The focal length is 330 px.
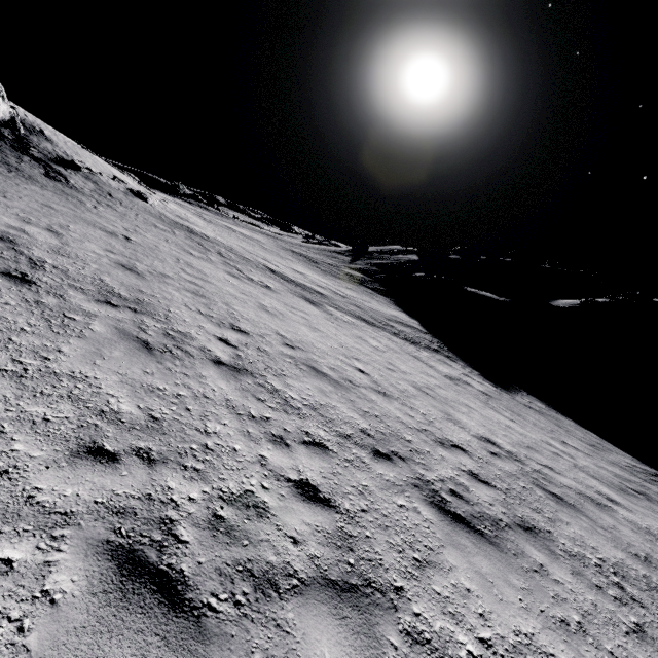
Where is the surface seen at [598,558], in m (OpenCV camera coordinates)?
(4.69, 3.99, 5.71)

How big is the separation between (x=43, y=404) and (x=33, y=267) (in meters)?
4.42

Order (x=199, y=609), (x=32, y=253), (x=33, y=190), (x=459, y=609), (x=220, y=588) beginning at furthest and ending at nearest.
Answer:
(x=33, y=190)
(x=32, y=253)
(x=459, y=609)
(x=220, y=588)
(x=199, y=609)

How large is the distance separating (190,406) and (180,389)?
431 mm

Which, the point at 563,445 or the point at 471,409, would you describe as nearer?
the point at 471,409

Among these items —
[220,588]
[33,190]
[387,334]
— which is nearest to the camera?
[220,588]

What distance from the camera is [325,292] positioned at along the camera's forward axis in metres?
23.5

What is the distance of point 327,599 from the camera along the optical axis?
2.91 meters

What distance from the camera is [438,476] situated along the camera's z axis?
5.91 m

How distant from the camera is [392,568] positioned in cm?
356

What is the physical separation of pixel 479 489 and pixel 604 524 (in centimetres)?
351

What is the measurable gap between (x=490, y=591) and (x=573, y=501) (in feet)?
17.5

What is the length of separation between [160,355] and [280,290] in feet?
35.9

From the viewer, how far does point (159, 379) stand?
4836mm

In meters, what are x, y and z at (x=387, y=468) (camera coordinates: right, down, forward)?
(0.95, 2.29, 5.40)

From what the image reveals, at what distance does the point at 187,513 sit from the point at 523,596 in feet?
13.6

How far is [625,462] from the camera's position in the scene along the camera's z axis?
13297mm

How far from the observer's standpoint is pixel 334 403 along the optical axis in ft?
22.3

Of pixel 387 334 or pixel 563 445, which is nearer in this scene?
pixel 563 445

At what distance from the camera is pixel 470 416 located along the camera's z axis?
33.8 feet

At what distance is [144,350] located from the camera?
541cm

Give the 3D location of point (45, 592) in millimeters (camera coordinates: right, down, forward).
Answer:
(-1823, 1697, 2117)

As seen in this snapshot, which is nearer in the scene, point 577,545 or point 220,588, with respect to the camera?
point 220,588
